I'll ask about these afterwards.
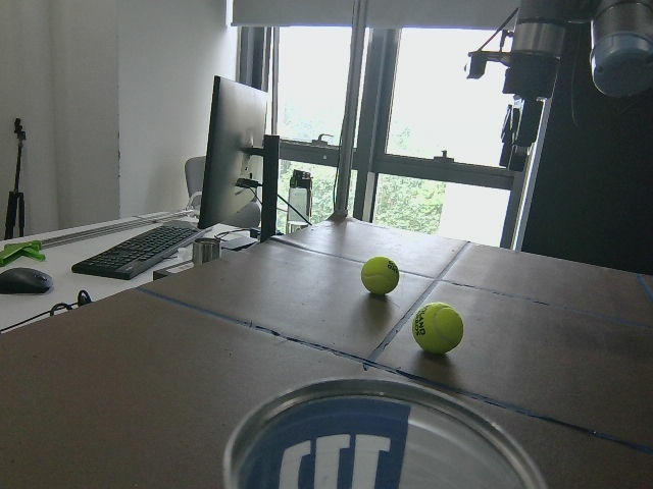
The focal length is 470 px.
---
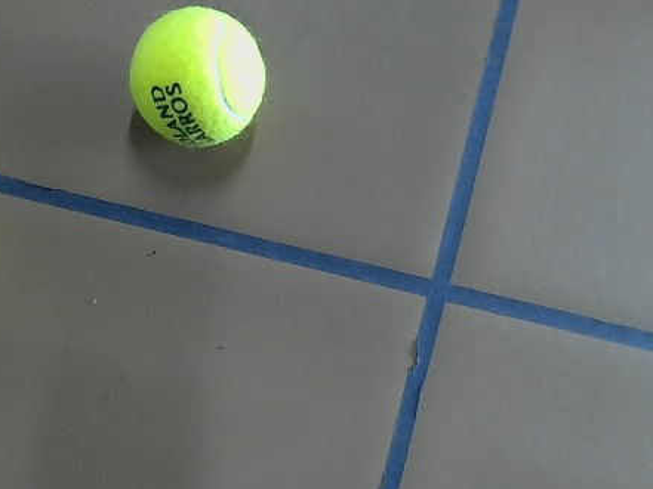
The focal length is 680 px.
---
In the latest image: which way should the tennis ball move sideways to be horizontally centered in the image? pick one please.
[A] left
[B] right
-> [B] right
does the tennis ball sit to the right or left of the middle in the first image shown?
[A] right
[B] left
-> [A] right
